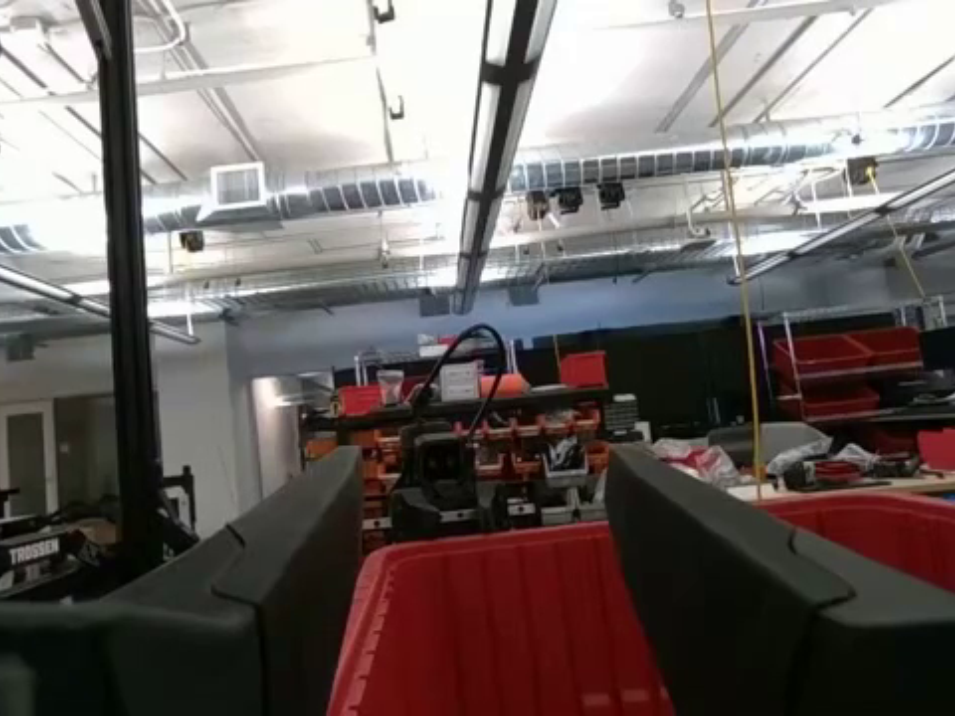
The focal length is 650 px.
What is the bin at (x=494, y=629)'s position relative to the fingertips, in the tool frame? Tell me briefly. 4.3 cm right, 29.1 cm down and 27.3 cm forward, gripper frame.
